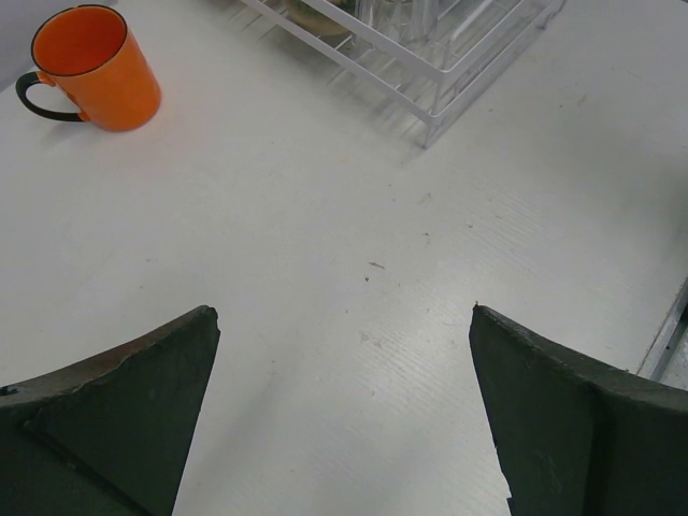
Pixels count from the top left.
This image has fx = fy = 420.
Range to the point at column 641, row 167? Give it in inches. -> 16.5
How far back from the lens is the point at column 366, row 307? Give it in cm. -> 37.9
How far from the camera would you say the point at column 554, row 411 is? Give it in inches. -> 3.5
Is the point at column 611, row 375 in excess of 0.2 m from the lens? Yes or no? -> No
